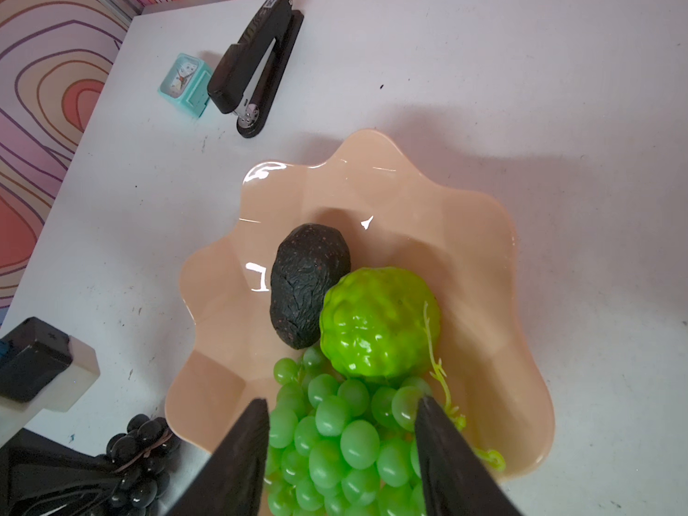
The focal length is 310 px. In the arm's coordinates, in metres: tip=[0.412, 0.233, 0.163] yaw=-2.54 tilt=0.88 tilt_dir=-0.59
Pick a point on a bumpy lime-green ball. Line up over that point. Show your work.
Bumpy lime-green ball: at (377, 326)
Where the gripper would land: (398, 387)
Error right in the image: about -0.009 m
Error up in the image: about 0.028 m
Image right, in the arm's axes = (cos(yaw), sin(yaw)) = (cos(-2.54), sin(-2.54)) = (-0.824, -0.566)
Image up, in the arm's axes = (-sin(yaw), cos(yaw)) = (0.566, -0.824)
Move = error right * image right + error up * image up = -0.009 * (-0.824, -0.566) + 0.028 * (0.566, -0.824) = (0.023, -0.018) m
Target = tip + move = (0.412, 0.233) + (0.023, -0.018) = (0.435, 0.215) m
Length of the move = sqrt(0.023^2 + (-0.018)^2) = 0.029 m
Already lined up (within 0.02 m)? 0.029 >= 0.02, so no
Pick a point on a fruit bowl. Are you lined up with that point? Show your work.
Fruit bowl: at (468, 229)
Where the gripper would land: (398, 387)
Error right in the image: about 0.043 m
Error up in the image: about 0.080 m
Image right, in the arm's axes = (cos(yaw), sin(yaw)) = (cos(-2.54), sin(-2.54)) = (-0.824, -0.566)
Image up, in the arm's axes = (-sin(yaw), cos(yaw)) = (0.566, -0.824)
Move = error right * image right + error up * image up = 0.043 * (-0.824, -0.566) + 0.080 * (0.566, -0.824) = (0.010, -0.090) m
Target = tip + move = (0.412, 0.233) + (0.010, -0.090) = (0.422, 0.143) m
Length of the move = sqrt(0.010^2 + (-0.090)^2) = 0.091 m
Lined up (within 0.02 m)? 0.091 >= 0.02, so no
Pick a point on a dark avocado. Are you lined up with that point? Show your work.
Dark avocado: at (306, 282)
Where the gripper would land: (398, 387)
Error right in the image: about -0.062 m
Error up in the image: about 0.057 m
Image right, in the arm's axes = (cos(yaw), sin(yaw)) = (cos(-2.54), sin(-2.54)) = (-0.824, -0.566)
Image up, in the arm's axes = (-sin(yaw), cos(yaw)) = (0.566, -0.824)
Move = error right * image right + error up * image up = -0.062 * (-0.824, -0.566) + 0.057 * (0.566, -0.824) = (0.083, -0.012) m
Target = tip + move = (0.412, 0.233) + (0.083, -0.012) = (0.495, 0.221) m
Length of the move = sqrt(0.083^2 + (-0.012)^2) = 0.084 m
Lined up (within 0.02 m)? 0.084 >= 0.02, so no
